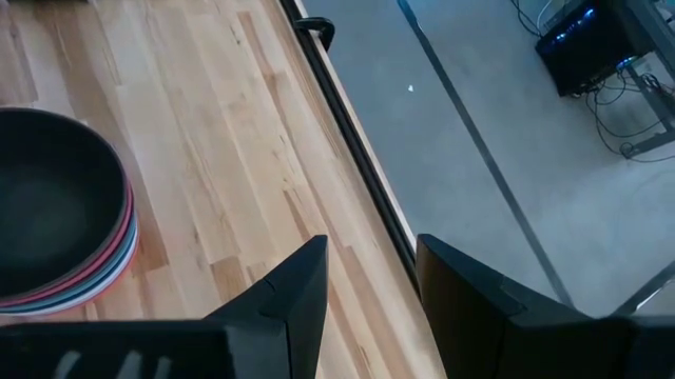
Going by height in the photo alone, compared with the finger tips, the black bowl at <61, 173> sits higher.
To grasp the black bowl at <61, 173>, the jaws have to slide left.
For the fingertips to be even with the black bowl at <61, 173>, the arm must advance 22 centimeters.
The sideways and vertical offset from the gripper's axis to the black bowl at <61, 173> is 29 centimeters to the left and 5 centimeters down.
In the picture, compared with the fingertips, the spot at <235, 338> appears lower.
